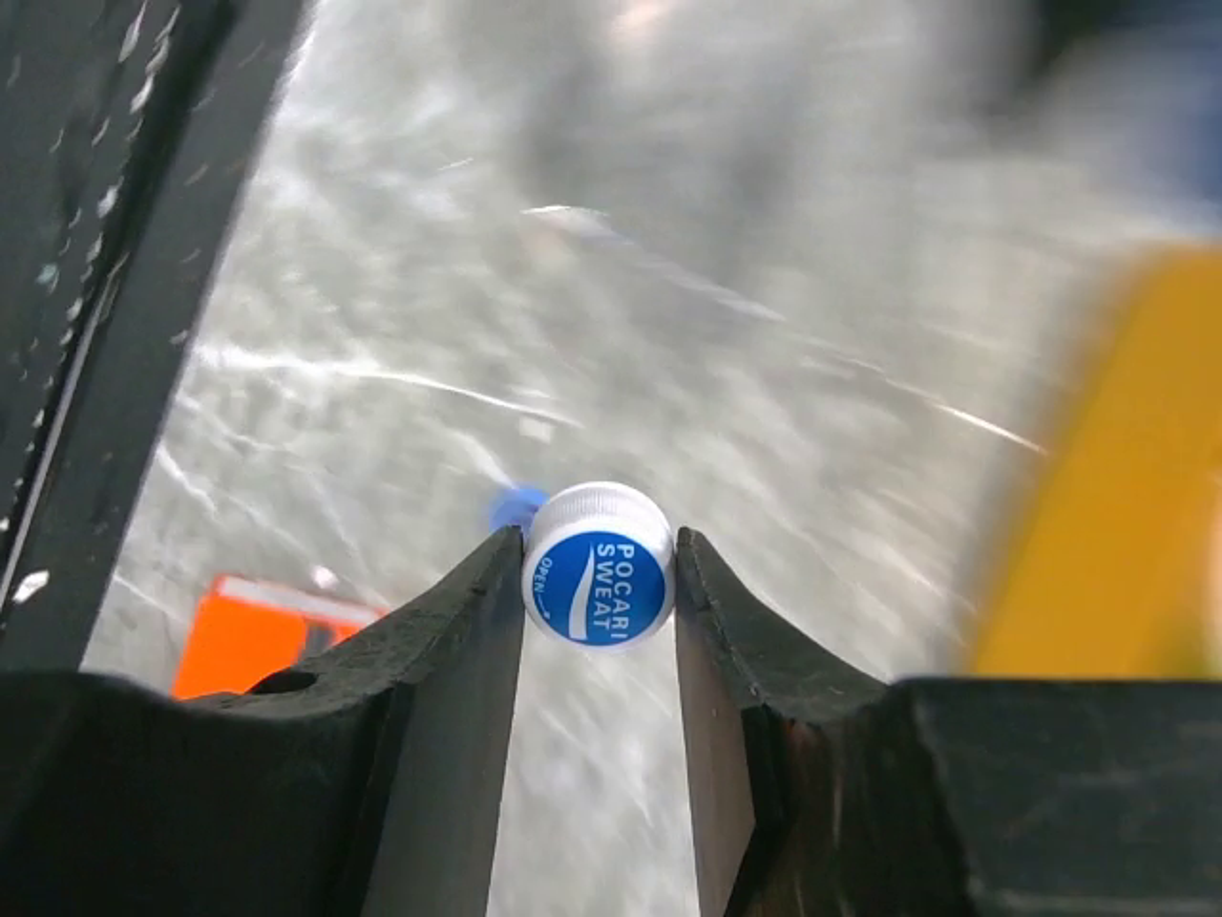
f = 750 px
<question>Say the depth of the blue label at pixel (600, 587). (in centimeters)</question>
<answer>13.5 centimeters</answer>
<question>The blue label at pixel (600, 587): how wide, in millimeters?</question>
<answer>24 millimeters</answer>
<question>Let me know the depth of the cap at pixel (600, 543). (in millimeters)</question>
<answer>132 millimeters</answer>
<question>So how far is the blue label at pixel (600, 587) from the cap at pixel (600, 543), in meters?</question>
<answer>0.009 meters</answer>
